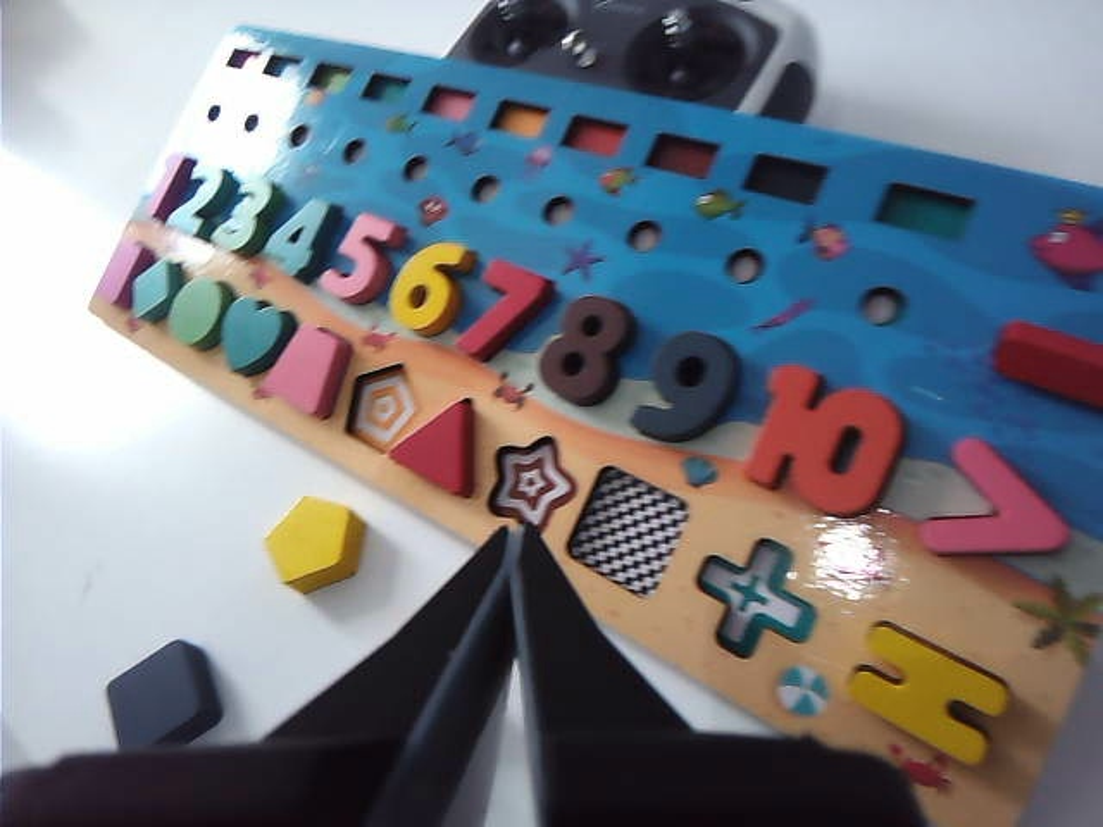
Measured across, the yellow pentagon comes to 34 mm.
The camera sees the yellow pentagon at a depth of 288 mm.
